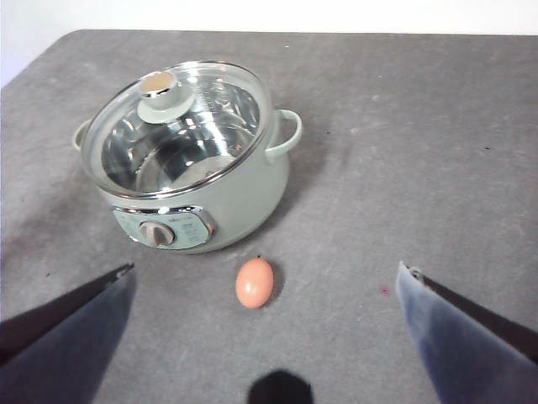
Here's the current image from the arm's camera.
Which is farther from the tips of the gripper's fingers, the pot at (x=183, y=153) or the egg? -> pot
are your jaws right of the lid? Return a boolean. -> true
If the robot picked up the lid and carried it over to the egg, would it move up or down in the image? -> down
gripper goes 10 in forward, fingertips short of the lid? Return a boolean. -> true
